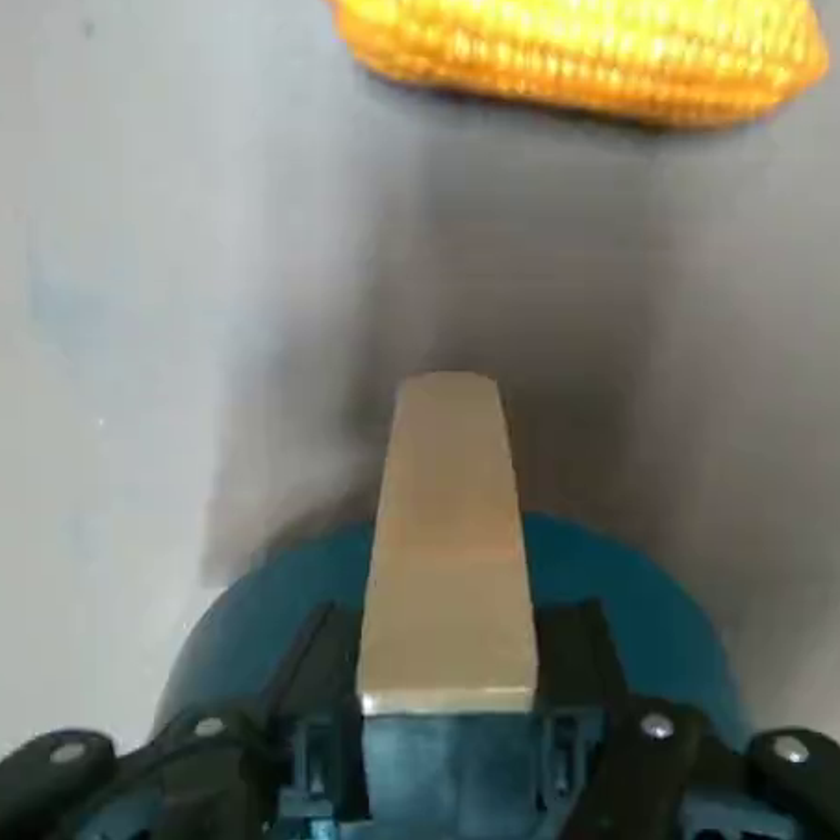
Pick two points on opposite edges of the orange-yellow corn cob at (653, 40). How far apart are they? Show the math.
Real span ≈ 12.5 cm
Opposite edges: (343, 40), (824, 40)
Span in the image = 824 − 343 = 481 px
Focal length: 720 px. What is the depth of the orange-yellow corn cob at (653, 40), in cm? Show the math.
Distance from the camera = focal length × real span / span in the image = 720 × 12.5 / 481 = 18.7 cm
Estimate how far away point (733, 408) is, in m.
0.26
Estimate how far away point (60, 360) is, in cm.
24.0
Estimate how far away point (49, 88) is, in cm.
20.5
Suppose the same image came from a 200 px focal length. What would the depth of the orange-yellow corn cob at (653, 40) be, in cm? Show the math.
Distance from the camera = focal length × real span / span in the image = 200 × 12.5 / 481 = 5.2 cm
